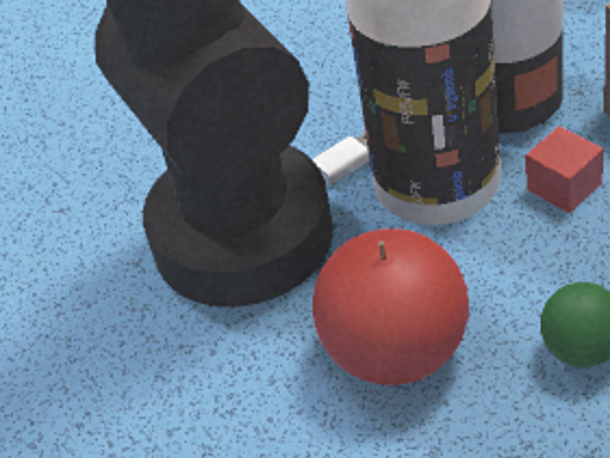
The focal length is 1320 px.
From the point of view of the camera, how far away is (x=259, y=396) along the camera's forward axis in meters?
0.635

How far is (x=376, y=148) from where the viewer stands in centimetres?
67.5

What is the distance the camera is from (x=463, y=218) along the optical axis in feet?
2.272

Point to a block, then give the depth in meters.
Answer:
[565,170], 0.670 meters

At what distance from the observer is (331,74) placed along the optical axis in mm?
788

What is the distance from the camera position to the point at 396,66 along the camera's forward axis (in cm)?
61.8

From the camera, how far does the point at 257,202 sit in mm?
651

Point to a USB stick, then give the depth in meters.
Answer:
(344, 159), 0.723 meters

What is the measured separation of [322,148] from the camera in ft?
2.447
